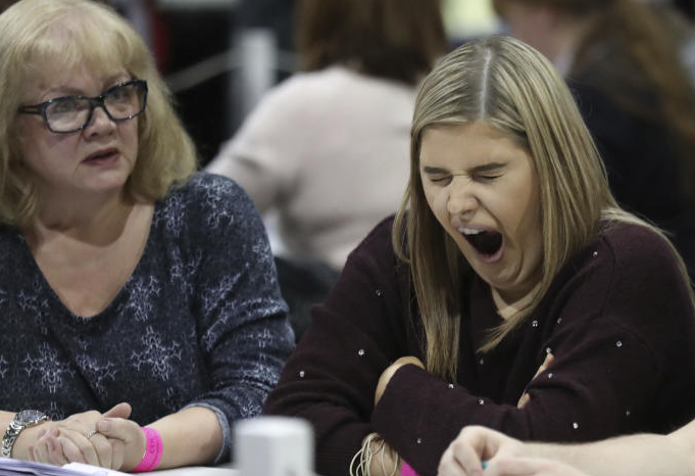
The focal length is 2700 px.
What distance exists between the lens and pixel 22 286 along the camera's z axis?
175 inches

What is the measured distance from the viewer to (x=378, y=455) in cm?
393

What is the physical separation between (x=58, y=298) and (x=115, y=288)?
13 centimetres

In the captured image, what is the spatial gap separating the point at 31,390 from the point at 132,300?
24cm

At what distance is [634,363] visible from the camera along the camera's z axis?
375cm

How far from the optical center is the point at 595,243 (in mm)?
3859

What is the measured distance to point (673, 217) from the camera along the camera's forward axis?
7.64 metres

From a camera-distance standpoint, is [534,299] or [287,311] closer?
[534,299]

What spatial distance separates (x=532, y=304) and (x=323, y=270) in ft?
5.97

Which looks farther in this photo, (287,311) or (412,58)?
(412,58)

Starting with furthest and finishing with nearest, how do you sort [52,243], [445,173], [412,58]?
[412,58], [52,243], [445,173]

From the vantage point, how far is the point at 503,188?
12.4 ft

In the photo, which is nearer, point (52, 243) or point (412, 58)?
point (52, 243)

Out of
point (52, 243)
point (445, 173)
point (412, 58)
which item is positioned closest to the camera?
point (445, 173)

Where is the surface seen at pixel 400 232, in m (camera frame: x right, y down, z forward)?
(0.08, -0.01, 4.18)

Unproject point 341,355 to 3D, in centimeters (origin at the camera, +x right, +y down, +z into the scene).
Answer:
(-1, 18, 412)

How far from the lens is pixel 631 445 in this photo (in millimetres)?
3492

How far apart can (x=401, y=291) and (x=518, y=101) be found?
0.52 metres

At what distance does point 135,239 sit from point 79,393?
32 cm

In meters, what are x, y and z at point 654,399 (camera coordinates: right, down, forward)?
(0.44, 0.23, 3.87)

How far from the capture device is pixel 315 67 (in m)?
7.32

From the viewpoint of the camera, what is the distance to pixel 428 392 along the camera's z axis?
12.6 ft

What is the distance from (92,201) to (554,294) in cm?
103
